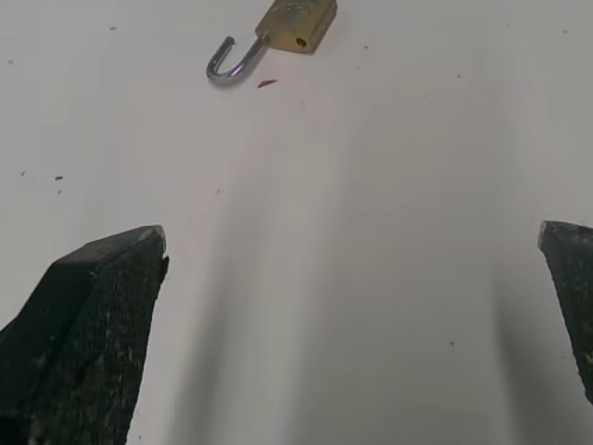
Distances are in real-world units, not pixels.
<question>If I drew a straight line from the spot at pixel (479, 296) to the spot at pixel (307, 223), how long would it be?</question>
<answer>2.0 in</answer>
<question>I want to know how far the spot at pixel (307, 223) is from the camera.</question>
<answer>6.4 in</answer>
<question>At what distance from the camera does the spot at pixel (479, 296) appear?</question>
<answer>5.6 in</answer>
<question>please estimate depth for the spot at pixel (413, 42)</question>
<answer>7.2 in</answer>
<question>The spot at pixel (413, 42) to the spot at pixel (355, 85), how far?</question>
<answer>1.0 in</answer>
